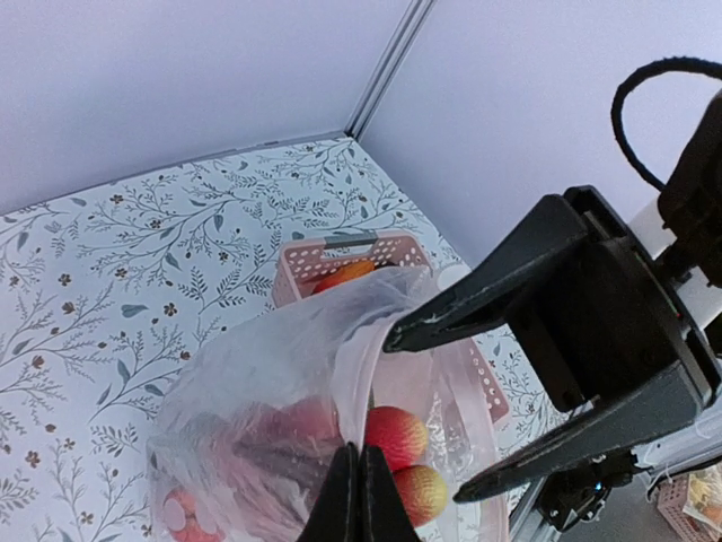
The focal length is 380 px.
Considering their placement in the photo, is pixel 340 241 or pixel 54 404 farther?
pixel 340 241

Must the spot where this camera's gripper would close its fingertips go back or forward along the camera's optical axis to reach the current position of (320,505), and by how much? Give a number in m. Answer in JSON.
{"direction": "back", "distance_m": 0.027}

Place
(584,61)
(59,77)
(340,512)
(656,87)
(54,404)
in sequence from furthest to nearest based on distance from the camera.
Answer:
(584,61)
(656,87)
(59,77)
(54,404)
(340,512)

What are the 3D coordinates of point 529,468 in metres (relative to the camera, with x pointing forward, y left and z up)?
(0.088, -0.047, -0.055)

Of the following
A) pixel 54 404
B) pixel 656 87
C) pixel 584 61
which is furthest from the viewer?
pixel 584 61

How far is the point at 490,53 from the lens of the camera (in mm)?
576

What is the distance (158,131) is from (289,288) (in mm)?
322

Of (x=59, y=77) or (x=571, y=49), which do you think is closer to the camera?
(x=59, y=77)

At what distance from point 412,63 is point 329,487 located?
0.768 meters

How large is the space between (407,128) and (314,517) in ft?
2.524

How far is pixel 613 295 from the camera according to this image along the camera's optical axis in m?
0.111

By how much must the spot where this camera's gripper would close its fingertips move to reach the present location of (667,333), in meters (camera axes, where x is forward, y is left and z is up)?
(0.001, -0.099, 0.030)

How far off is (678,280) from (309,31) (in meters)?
0.592

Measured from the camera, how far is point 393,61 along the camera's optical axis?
0.697 m

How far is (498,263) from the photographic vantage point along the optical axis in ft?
0.380

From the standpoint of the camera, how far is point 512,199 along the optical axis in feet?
2.124

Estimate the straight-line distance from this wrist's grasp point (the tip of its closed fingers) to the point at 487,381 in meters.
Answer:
0.408

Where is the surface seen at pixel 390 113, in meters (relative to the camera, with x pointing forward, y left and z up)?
(0.765, -0.071, 0.321)

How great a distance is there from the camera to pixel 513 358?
0.606 meters

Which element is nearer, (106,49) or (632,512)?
(106,49)

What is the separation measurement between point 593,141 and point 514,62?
7.37 inches

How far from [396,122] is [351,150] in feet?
0.372

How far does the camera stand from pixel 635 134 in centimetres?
45.9

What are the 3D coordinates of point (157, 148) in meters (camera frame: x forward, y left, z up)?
(0.517, 0.306, 0.180)

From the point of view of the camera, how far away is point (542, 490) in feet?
1.523

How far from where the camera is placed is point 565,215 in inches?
4.69

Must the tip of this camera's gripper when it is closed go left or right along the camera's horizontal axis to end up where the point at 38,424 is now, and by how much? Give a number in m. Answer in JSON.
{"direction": "left", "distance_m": 0.322}
